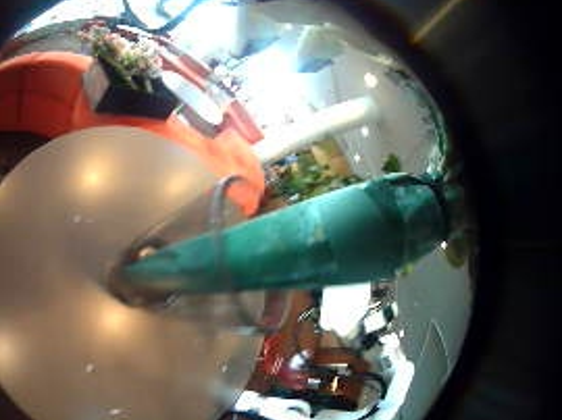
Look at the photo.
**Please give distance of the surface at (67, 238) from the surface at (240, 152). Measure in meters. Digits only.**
2.27

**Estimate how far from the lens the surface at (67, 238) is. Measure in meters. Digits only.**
0.07

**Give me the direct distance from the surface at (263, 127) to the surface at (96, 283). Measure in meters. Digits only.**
5.01

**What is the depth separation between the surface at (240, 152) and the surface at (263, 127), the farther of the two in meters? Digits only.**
2.29

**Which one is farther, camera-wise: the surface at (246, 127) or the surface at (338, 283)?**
surface at (246, 127)

